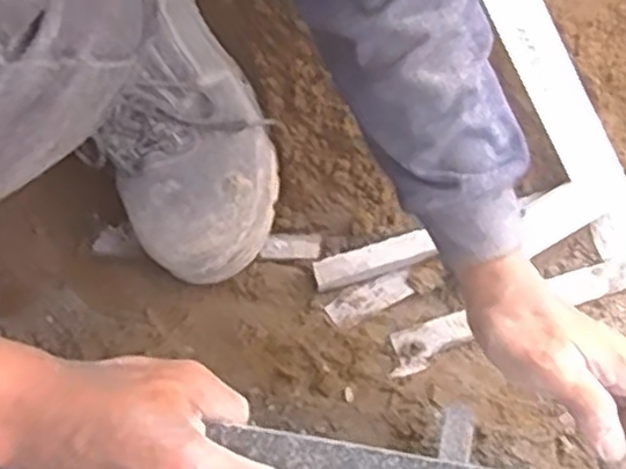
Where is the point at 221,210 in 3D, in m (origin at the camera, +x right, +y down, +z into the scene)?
(-0.061, -0.017, 0.543)

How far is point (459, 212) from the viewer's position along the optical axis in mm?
399

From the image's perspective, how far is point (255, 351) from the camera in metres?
0.56

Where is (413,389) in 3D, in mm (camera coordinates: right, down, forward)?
(73, 112, 539)

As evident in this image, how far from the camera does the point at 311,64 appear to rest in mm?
565

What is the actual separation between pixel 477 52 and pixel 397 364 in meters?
0.25

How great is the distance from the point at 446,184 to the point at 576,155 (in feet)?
0.65

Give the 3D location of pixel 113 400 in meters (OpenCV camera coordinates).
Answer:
(-0.094, 0.080, 0.382)

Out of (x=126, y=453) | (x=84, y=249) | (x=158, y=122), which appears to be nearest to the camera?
(x=126, y=453)

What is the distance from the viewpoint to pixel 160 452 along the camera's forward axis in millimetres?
370

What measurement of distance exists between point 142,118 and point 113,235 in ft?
0.45

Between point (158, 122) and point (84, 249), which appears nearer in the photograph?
point (158, 122)

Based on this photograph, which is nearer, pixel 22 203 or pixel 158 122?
pixel 158 122

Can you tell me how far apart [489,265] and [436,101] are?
9.3 centimetres

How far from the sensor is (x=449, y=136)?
15.42 inches

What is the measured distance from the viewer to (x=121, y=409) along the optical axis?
0.38 meters

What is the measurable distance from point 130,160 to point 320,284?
164 millimetres

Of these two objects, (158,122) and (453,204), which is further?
(158,122)

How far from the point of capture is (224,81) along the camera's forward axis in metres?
0.56

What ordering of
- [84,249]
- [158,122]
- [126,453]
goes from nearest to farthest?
[126,453] < [158,122] < [84,249]

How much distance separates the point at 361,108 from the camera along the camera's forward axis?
1.362 ft

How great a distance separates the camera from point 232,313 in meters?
0.58

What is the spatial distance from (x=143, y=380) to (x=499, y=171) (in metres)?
0.21
